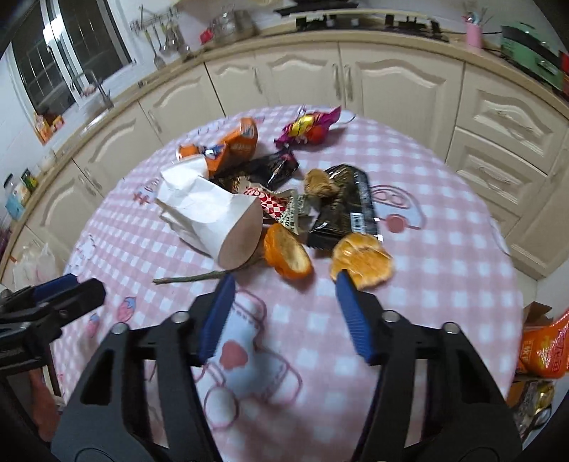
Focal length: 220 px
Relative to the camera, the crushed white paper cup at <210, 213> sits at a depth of 125 mm.
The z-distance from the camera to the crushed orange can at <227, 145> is 188 mm.
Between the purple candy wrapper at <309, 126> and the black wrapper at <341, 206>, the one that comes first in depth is the black wrapper.
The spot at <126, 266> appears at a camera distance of 189 mm.
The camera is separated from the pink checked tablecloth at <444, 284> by 115 mm.
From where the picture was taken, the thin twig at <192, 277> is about 165 mm away.
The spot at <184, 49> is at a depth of 1168 mm.
